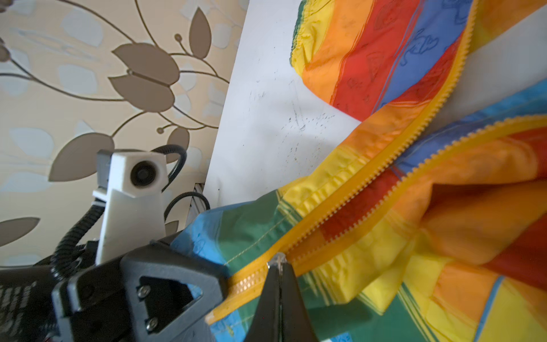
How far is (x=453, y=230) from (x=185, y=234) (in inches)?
7.58

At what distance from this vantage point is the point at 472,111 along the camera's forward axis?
0.447 feet

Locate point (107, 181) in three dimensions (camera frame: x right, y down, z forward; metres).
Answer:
(-0.144, 0.012, 0.159)

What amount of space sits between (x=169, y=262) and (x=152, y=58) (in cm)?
52.8

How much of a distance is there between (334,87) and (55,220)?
70.2 centimetres

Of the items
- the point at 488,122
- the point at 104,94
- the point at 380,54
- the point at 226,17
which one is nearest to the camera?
the point at 488,122

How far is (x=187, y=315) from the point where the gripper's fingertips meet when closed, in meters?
0.080

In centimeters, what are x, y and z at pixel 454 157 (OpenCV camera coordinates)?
(11.2, -0.5, 12.3)

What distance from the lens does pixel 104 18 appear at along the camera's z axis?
1.359 feet

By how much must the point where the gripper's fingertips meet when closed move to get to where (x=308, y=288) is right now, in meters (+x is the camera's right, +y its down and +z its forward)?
(0.018, 0.019, 0.023)

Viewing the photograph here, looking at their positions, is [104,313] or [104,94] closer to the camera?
[104,313]

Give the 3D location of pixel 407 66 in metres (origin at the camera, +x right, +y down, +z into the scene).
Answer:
(0.114, -0.084, 0.172)

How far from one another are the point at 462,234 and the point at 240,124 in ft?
1.300

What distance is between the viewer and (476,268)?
0.120 meters

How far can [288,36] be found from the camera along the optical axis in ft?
1.101

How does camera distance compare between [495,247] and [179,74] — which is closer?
[495,247]

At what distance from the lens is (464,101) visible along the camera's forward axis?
14.1 cm

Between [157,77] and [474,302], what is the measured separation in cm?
65.0

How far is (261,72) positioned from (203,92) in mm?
260

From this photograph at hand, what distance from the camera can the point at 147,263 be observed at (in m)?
0.137

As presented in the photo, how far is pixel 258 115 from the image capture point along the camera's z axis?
379 mm

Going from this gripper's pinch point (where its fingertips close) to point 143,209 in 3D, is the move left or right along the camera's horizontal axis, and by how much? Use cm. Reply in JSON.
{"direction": "left", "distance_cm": 12.1}

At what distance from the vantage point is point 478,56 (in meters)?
0.138

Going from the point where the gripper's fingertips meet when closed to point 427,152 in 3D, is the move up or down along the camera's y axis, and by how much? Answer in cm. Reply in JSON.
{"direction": "up", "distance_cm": 5.9}

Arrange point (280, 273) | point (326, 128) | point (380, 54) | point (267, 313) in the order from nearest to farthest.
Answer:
point (267, 313) < point (280, 273) < point (380, 54) < point (326, 128)

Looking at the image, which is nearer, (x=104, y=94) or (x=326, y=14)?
(x=326, y=14)

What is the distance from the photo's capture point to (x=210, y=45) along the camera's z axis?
53.9 centimetres
